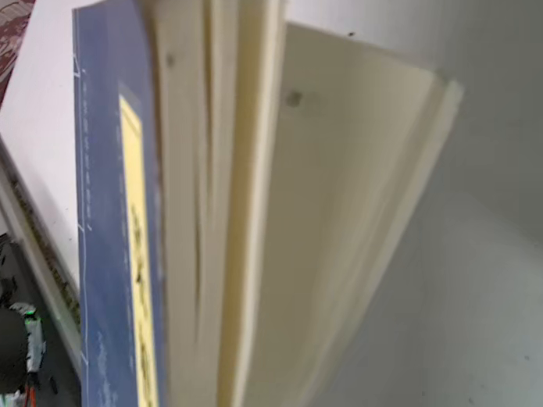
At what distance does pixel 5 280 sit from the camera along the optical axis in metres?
0.43

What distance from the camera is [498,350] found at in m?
0.19

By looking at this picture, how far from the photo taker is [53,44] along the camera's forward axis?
0.46 metres

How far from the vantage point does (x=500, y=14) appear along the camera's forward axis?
0.667ft

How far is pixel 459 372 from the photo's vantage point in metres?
0.19

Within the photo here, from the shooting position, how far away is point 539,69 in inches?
7.55

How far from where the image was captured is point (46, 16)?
0.48 meters

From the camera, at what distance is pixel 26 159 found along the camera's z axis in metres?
0.47
